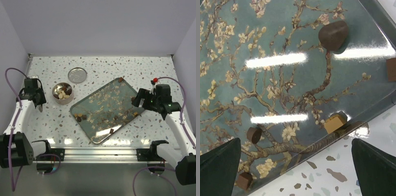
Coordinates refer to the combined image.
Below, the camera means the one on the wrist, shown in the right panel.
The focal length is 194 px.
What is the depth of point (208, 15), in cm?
30.3
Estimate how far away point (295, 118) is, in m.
0.276
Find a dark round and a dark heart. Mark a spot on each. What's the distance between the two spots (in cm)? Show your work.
Dark round: pixel (253, 134), depth ≈ 28.8 cm
Dark heart: pixel (333, 36), depth ≈ 21.0 cm
Difference across the image ≈ 15.4 cm
Depth difference = 28.8 - 21.0 = 7.8 cm
Distance = sqrt(difference across the image^2 + depth difference^2) = sqrt(15.4^2 + 7.8^2) = 17.3 cm
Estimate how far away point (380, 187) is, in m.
0.096
